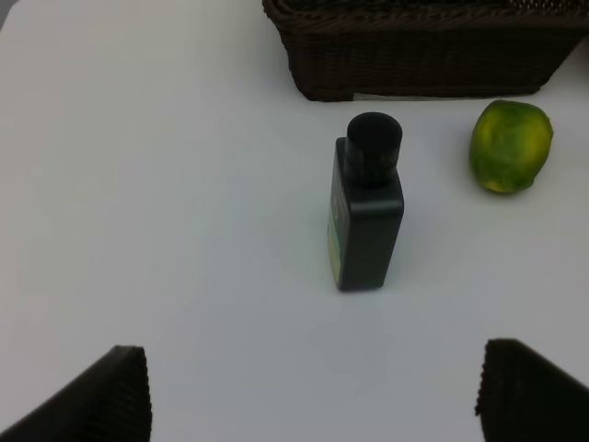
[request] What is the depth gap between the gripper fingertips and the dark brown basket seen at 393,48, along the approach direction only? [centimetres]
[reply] about 38.9cm
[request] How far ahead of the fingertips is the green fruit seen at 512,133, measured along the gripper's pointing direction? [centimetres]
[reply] about 32.5cm
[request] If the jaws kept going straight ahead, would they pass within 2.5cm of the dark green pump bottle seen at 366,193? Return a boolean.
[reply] false
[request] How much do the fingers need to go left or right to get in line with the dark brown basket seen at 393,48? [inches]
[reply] right: 3.1in
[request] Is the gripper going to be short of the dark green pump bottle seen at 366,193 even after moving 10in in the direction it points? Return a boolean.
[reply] false
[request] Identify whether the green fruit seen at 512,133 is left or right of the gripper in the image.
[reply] right
